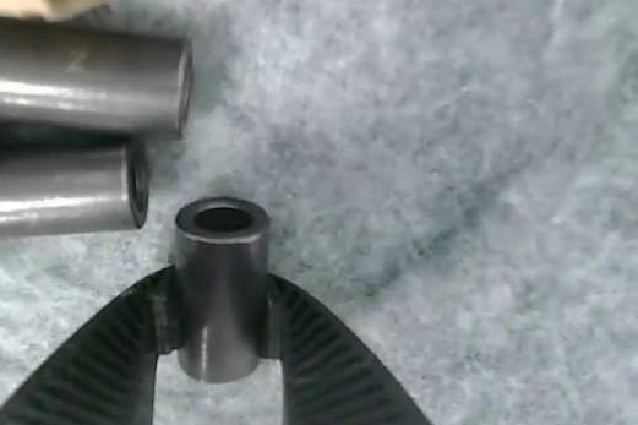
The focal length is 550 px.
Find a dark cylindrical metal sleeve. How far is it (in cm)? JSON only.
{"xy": [219, 259], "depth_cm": 9.9}
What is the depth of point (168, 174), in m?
0.112
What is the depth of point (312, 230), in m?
0.117
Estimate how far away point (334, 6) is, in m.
0.100
